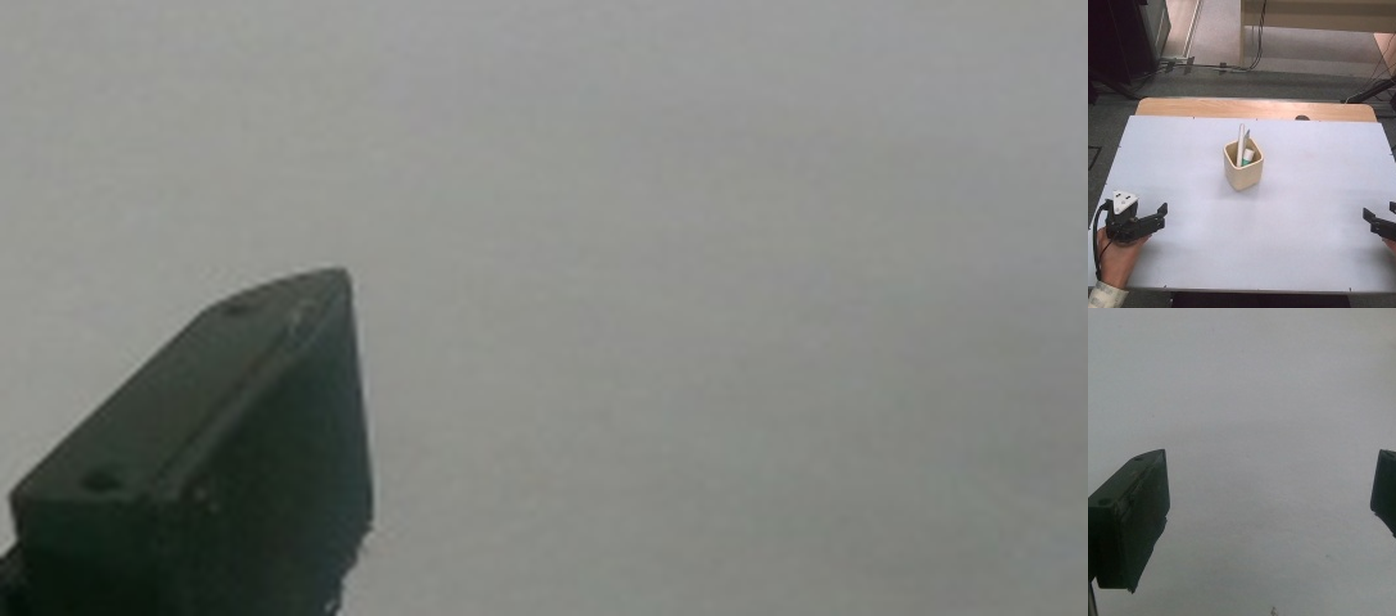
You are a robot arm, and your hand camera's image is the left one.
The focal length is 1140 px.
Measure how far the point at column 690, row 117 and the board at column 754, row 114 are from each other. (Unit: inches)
0.4in.
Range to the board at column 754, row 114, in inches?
7.5in.
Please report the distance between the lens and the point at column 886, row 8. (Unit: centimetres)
19.9cm.
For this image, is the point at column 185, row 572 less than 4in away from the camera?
Yes.
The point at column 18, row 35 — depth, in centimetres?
22.5cm.
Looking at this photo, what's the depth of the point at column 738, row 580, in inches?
5.9in.
